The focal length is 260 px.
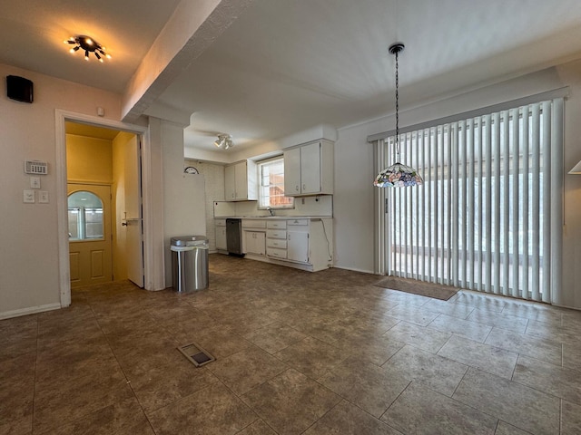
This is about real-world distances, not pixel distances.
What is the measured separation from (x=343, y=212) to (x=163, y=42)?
11.6 ft

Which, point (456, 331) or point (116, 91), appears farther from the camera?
point (116, 91)

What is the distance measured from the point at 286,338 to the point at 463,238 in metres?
2.66

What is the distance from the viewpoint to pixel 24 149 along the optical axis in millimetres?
2676

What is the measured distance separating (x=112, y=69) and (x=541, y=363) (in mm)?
4455

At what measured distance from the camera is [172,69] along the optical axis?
2.09 meters

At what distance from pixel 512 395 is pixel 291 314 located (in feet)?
5.53

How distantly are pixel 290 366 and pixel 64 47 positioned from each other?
331cm

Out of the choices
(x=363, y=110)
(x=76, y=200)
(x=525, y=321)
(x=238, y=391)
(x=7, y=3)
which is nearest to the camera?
(x=238, y=391)

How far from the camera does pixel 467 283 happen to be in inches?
129

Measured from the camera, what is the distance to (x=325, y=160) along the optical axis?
4.66 metres

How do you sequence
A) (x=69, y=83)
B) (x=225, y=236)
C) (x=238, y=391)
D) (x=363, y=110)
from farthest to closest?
(x=225, y=236), (x=363, y=110), (x=69, y=83), (x=238, y=391)

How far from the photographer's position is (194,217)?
153 inches

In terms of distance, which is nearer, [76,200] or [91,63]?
[91,63]

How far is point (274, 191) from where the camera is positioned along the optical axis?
19.9ft

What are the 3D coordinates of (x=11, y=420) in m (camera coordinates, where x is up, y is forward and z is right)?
(-1.01, 1.27, -1.39)

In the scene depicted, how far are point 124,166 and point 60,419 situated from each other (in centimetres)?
366

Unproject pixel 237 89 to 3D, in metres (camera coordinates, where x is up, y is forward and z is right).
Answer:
(1.57, 3.11, -0.65)

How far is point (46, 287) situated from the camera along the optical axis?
278cm

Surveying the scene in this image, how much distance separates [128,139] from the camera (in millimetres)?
3912

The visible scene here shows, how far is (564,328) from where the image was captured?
86.4 inches

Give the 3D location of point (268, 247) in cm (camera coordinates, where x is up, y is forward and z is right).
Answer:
(-63, 528, -46)

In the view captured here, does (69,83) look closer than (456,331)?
No
